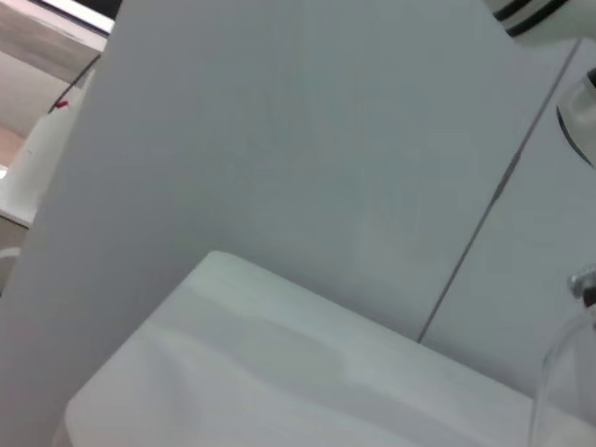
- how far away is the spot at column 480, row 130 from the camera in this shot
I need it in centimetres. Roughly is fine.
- 73 centimetres
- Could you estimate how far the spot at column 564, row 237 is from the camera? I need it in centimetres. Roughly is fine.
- 75 centimetres
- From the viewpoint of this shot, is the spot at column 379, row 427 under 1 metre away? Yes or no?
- yes
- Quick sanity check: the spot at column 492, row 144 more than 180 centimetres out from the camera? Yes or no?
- no
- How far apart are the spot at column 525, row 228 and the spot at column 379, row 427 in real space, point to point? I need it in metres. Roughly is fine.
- 0.30 metres
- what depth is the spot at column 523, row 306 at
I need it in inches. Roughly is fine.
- 30 inches
